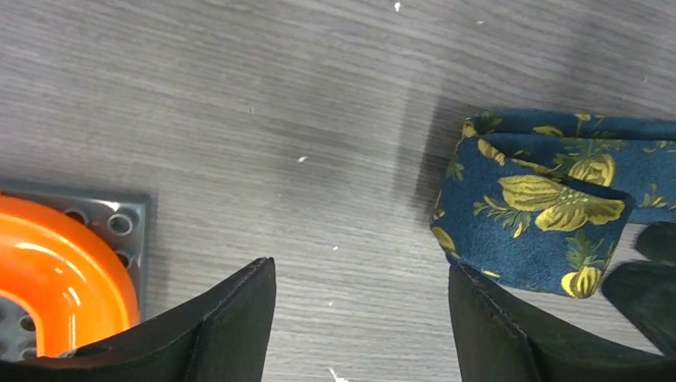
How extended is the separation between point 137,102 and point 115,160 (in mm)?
25

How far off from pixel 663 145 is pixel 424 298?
0.14m

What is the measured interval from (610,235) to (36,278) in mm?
208

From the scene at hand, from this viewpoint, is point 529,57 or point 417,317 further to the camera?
point 417,317

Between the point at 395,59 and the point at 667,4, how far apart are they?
130mm

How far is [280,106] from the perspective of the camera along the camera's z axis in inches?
7.22

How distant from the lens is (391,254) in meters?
0.21

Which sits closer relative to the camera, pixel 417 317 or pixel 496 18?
pixel 496 18

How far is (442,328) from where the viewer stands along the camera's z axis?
23.2 centimetres

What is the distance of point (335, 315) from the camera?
0.22m

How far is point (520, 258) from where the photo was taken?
0.16 m

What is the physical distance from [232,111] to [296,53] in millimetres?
34

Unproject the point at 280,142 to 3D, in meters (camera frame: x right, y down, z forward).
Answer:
(-0.023, -0.020, 0.188)

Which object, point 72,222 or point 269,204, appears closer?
point 72,222

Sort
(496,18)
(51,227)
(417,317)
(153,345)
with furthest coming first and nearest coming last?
(417,317) > (496,18) > (51,227) > (153,345)

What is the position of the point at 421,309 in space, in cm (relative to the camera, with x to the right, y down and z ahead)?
(4.4, 6.2, 22.6)

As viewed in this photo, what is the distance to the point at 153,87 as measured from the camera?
17.4 centimetres

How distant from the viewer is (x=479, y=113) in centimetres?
19.6

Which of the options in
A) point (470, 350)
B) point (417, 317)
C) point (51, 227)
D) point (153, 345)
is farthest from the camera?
point (417, 317)

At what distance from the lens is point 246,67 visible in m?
0.18

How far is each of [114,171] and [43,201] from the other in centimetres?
2.6

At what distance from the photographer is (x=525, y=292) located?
0.766 feet

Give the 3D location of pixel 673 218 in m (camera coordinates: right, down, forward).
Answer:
(0.177, 0.014, 0.218)
